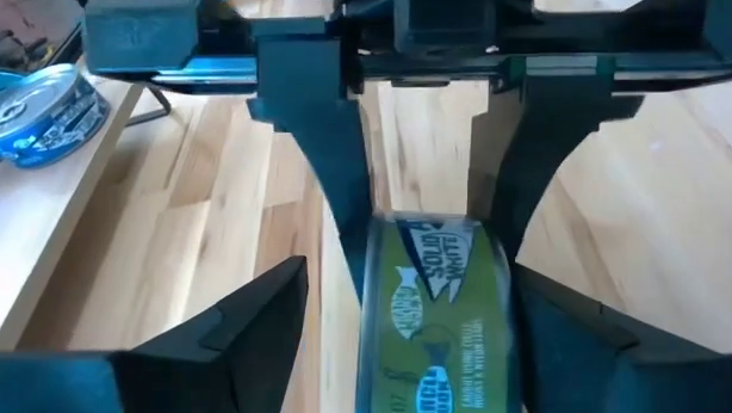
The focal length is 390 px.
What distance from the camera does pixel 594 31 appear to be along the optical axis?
96 mm

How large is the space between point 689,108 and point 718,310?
0.406 ft

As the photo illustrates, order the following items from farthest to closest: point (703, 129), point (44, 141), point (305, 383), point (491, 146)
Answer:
1. point (44, 141)
2. point (703, 129)
3. point (305, 383)
4. point (491, 146)

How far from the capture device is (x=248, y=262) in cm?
23.8

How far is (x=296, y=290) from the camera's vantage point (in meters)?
0.09

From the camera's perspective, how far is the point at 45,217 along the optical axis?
247 mm

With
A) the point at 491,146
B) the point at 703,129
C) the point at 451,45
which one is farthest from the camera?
the point at 703,129

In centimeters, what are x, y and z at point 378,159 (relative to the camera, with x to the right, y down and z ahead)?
(0.8, -3.2, 26.1)

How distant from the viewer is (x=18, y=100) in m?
0.29

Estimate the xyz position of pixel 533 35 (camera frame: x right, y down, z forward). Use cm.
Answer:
(4.1, -4.2, 9.5)

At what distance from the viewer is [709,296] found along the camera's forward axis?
0.16 m

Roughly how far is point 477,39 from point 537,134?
0.101 feet

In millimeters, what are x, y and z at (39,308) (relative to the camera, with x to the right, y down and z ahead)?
(-223, 70, 260)

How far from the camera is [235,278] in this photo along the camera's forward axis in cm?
23.3

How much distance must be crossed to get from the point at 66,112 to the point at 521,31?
314 mm

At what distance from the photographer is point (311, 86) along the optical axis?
95 mm

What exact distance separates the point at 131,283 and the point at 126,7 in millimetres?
215

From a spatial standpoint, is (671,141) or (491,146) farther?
(671,141)

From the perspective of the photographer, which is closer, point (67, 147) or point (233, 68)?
point (233, 68)

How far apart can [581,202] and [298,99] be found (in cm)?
17.1

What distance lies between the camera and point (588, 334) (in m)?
0.07

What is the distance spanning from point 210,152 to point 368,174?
249 millimetres

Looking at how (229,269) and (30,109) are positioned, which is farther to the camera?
(30,109)
